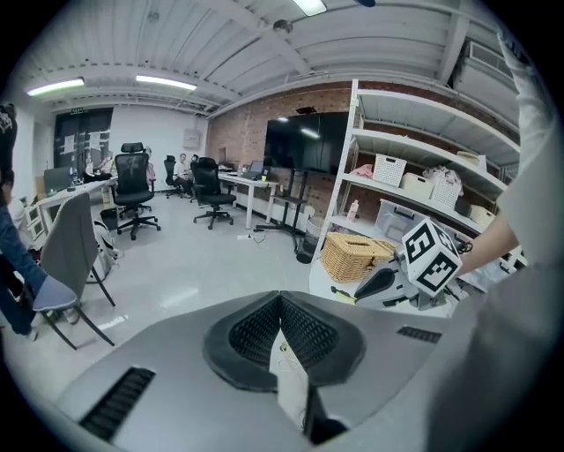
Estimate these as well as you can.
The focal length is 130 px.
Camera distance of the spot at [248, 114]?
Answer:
About 247.2cm.
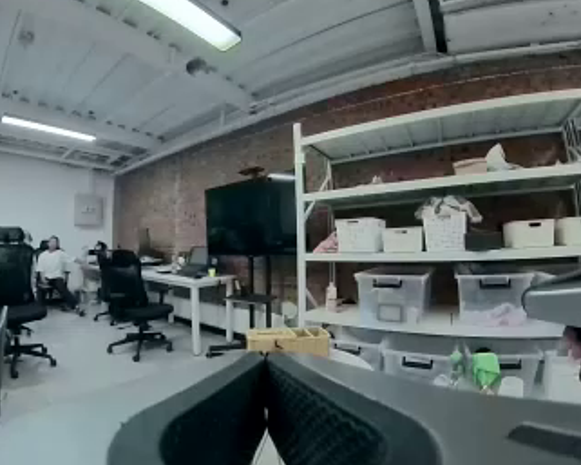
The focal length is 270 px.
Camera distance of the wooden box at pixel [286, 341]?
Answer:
About 97.0cm.
